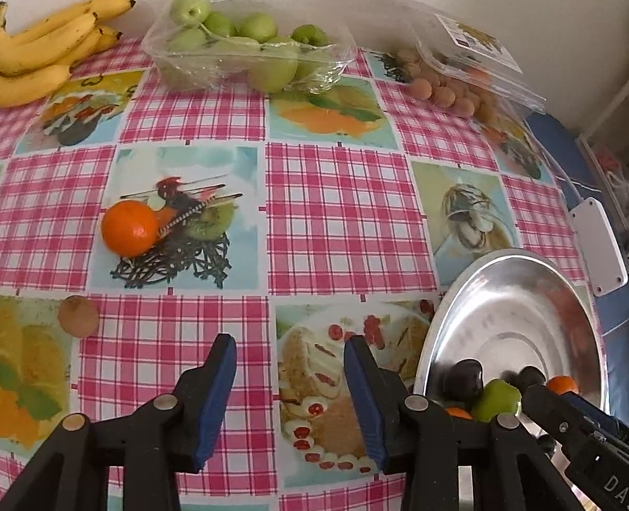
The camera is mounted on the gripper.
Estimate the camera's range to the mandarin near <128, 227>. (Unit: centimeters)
I'd estimate 16.2 cm.

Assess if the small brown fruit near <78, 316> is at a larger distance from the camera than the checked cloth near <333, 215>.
nope

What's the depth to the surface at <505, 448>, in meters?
Around 0.057 m.

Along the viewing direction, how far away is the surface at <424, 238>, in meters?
Roughly 0.238 m.

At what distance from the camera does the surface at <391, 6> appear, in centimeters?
Roughly 29.8 cm.

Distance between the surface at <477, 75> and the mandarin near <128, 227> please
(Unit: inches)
Close to 13.0 in.

